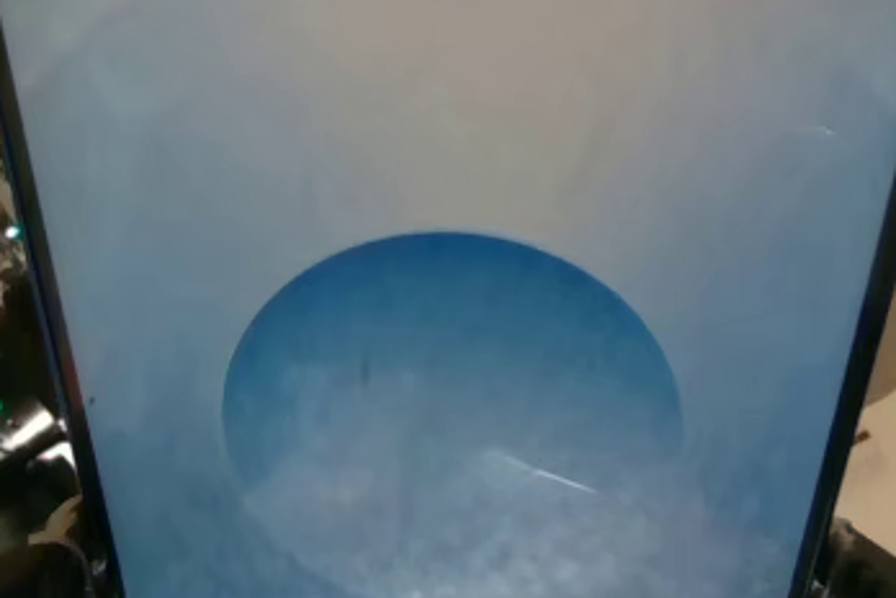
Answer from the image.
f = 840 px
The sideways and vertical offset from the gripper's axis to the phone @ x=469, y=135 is 2 mm right and 50 mm up.
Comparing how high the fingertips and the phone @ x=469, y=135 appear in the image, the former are lower.
